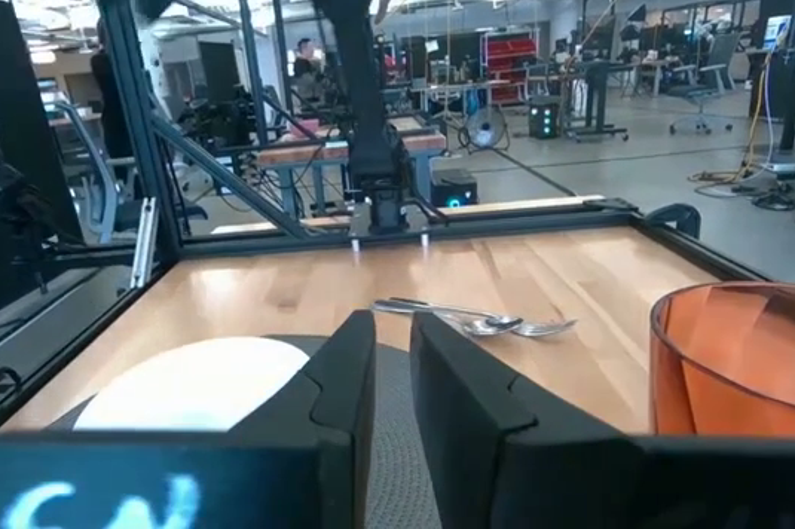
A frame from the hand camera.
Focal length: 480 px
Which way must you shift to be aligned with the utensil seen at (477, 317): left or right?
right
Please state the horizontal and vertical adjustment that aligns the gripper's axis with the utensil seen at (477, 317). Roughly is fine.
right by 5in / down by 7in
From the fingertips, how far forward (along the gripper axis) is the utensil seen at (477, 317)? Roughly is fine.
roughly 15in
